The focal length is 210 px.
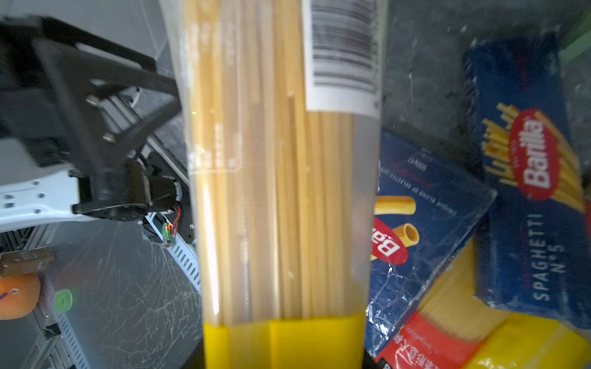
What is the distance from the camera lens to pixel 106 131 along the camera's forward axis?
128mm

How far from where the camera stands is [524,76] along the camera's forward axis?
0.22 metres

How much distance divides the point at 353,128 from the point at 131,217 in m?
0.37

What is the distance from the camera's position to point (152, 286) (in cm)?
41.8

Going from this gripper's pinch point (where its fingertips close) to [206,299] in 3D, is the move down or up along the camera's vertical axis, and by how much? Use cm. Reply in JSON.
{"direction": "up", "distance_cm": 2.0}

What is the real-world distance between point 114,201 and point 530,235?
18.35 inches

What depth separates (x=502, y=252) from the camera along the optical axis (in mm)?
196

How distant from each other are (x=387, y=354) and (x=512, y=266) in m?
0.16

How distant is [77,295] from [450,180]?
760 mm

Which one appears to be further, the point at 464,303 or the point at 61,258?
the point at 61,258

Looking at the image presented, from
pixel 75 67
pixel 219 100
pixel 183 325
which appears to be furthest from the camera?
pixel 183 325

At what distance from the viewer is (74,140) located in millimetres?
120

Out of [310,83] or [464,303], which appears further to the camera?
[464,303]

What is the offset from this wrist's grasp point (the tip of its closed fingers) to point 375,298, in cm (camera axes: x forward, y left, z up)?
(13.4, -10.0, -6.7)

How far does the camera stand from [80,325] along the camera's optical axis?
1.572 feet

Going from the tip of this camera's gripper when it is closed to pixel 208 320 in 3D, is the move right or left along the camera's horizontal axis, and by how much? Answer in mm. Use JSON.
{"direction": "left", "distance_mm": 22}

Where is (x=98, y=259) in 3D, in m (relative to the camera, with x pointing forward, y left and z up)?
(0.476, 0.428, -0.161)

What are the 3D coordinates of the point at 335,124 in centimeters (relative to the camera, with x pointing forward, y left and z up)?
(5.6, -1.4, 1.5)

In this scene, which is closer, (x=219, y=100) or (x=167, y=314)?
(x=219, y=100)

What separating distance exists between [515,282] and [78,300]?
0.78m

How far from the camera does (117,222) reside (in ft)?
1.52

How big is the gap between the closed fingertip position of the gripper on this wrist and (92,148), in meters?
0.14

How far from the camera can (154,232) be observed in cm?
41.8

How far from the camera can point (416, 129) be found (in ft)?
0.93

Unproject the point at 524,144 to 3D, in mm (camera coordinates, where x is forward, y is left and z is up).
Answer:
(204, -237, 37)

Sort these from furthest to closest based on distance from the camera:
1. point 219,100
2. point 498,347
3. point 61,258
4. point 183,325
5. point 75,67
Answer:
point 61,258 > point 183,325 > point 498,347 > point 75,67 > point 219,100

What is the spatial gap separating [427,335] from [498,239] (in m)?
0.12
